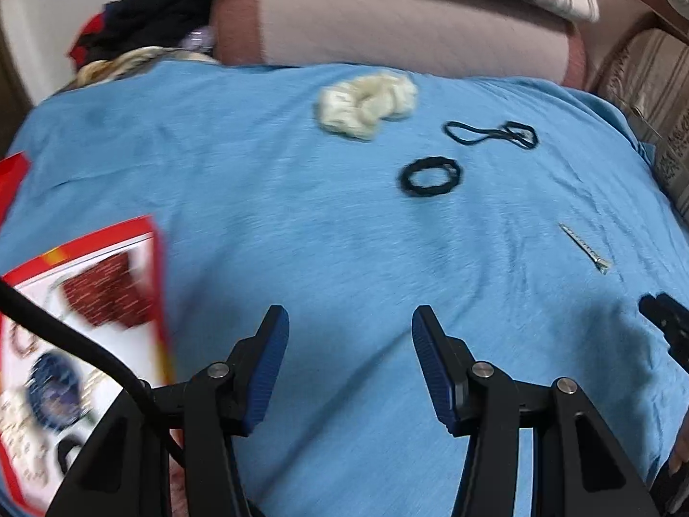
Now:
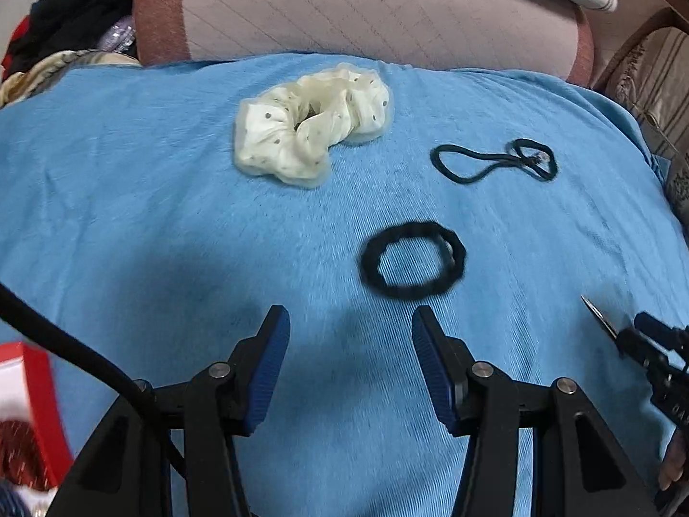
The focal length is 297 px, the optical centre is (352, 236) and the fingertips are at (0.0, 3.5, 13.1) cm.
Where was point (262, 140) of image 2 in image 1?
[338, 111]
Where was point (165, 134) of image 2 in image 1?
[261, 108]
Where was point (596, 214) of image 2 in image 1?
[569, 171]
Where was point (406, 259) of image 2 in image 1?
[427, 176]
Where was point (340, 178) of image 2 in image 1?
[385, 137]
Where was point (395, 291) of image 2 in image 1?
[420, 189]
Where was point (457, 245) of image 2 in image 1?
[457, 167]
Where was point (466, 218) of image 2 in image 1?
[466, 162]
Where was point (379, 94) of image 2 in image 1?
[410, 89]
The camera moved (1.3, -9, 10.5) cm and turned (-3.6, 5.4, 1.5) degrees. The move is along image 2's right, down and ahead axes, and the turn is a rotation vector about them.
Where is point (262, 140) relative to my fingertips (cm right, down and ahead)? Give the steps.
Same point in image 1: (338, 111)
Lens distortion: too large to triangulate
Depth ≈ 18.4 cm
Right of the camera ≈ -6.0 cm
Down from the camera ≈ -6.4 cm
From the fingertips = (right, down, depth) - fingertips = (-6.0, -6.4, 18.4) - (0.0, 3.5, 13.1) = (-6.0, -9.9, 5.3) cm
Would the fingertips close on that exact spot? no
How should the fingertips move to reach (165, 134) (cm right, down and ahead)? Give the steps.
Same point in image 1: (261, 108)
Lens distortion: too large to triangulate
Depth ≈ 20.9 cm
Right of the camera ≈ -16.2 cm
Down from the camera ≈ -8.8 cm
From the fingertips = (right, down, depth) - fingertips = (-16.2, -8.8, 20.9) - (0.0, 3.5, 13.1) = (-16.2, -12.3, 7.8) cm
Would the fingertips close on that exact spot? no
